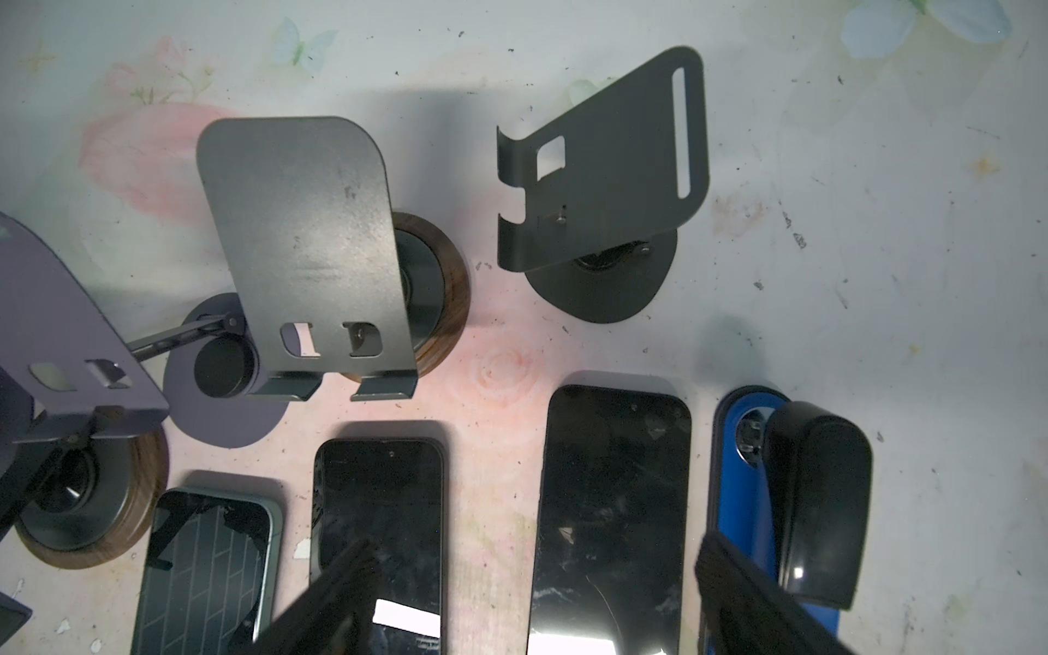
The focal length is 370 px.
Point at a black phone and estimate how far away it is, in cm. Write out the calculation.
Pixel: (613, 511)
Edge pixels: (539, 518), (685, 528)
Size in the image = √((685 − 539)² + (528 − 518)²) = 146 px
Real size ≈ 7.1 cm
Distance from the camera = focal length × real size ÷ size in the image = 370 × 7.1 ÷ 146 = 18.0 cm
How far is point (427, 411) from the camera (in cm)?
20.6
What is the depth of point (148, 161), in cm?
24.0
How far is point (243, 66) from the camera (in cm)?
24.3
